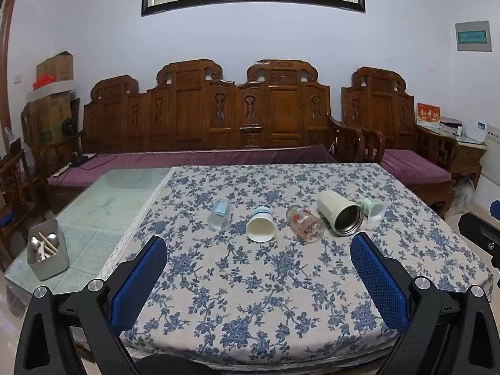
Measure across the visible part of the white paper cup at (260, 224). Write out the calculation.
True span: about 7.2 cm
Endpoints: (250, 218), (275, 233)
Span in pixels = sqrt((275 - 250)^2 + (233 - 218)^2) = 29 px
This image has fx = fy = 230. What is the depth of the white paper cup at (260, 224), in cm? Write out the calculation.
Distance = focal length * true span / span in pixels = 230 * 7.2 / 29 = 57.1 cm
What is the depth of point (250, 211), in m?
0.68
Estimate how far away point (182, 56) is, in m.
1.52
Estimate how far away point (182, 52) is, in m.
1.51
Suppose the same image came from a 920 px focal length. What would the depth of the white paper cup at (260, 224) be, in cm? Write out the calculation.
Distance = focal length * true span / span in pixels = 920 * 7.2 / 29 = 228.4 cm
